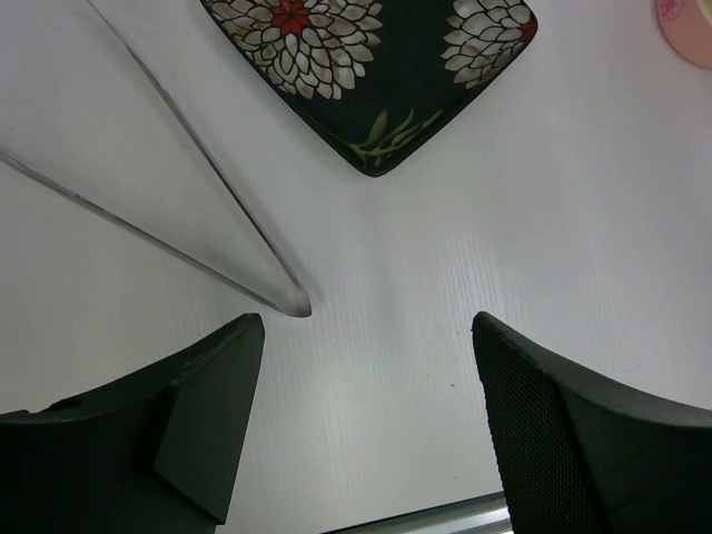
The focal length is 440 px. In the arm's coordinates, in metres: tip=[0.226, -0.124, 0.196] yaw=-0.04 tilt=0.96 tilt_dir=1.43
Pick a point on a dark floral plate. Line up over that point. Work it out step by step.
Dark floral plate: at (376, 72)
Where the gripper would land: (332, 313)
Offset right in the picture ≈ 0.032 m
Offset up in the picture ≈ 0.184 m
Picture right, in the arm's axes = (cos(yaw), sin(yaw)) = (cos(-0.04), sin(-0.04)) = (0.999, -0.040)
Picture up, in the arm's axes = (-sin(yaw), cos(yaw)) = (0.040, 0.999)
Move = offset right · picture right + offset up · picture up = 0.032 · (0.999, -0.040) + 0.184 · (0.040, 0.999) = (0.039, 0.183) m
Target = tip + move = (0.226, -0.124) + (0.039, 0.183) = (0.265, 0.059) m
Length of the move = √(0.039² + 0.183²) = 0.187 m
Lined up before the move (within 0.02 m)? 0.187 ≥ 0.02, so no
